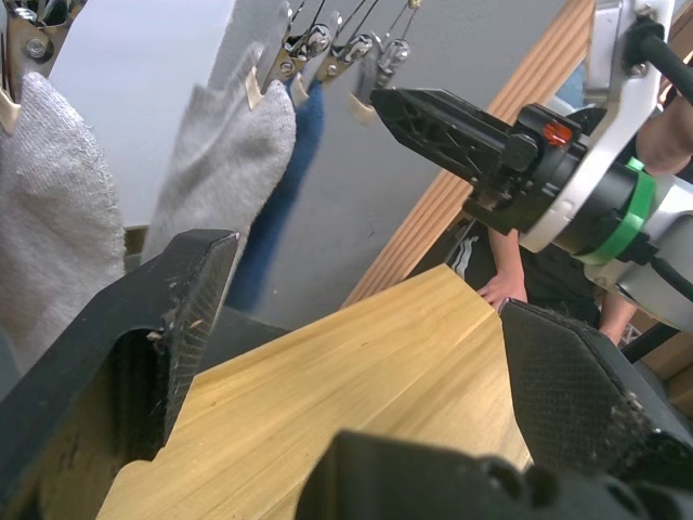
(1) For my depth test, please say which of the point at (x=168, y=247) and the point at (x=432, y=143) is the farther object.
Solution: the point at (x=432, y=143)
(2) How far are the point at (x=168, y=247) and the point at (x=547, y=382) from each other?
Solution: ~7.8 cm
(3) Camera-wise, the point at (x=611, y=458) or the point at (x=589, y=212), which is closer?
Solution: the point at (x=611, y=458)
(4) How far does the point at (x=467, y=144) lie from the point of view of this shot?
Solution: ~17.4 cm
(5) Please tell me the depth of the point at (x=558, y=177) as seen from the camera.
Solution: ~16.9 cm
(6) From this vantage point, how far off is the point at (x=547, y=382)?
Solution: ~8.3 cm
